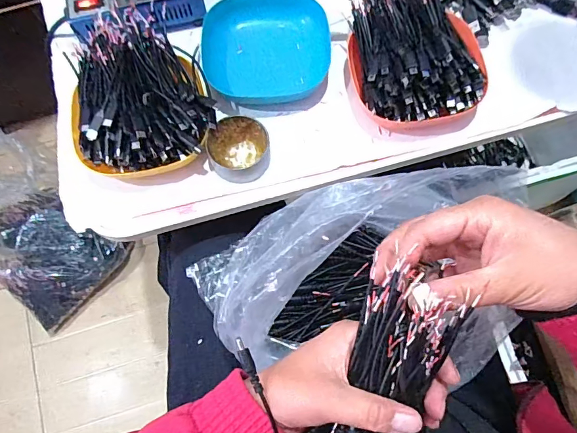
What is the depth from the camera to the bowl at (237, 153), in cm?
43.3
